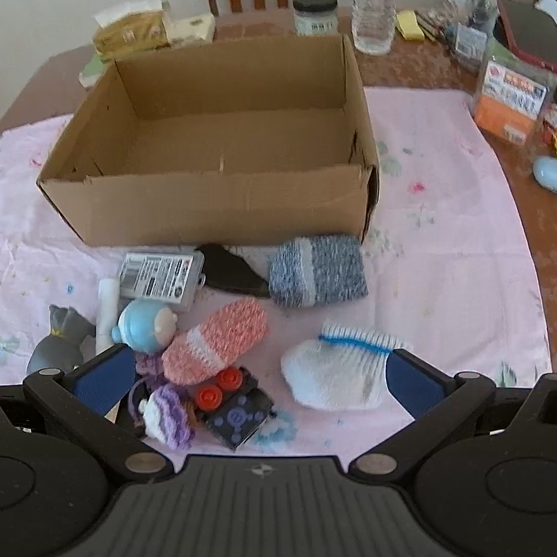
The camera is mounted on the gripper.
(1) If you stood facing the lens, would the blue-white toy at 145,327 be on your right compared to the blue knitted roll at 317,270?
Solution: yes
(2) To shift a zoomed-in viewing window from the blue-white toy over to the pink sock at 229,331, would the window move right or left?
Solution: right
(3) If the photo were cut vertically halfway between the pink sock at 229,331 and the blue knitted roll, would the pink sock at 229,331 be on the left or right piece?
Solution: left
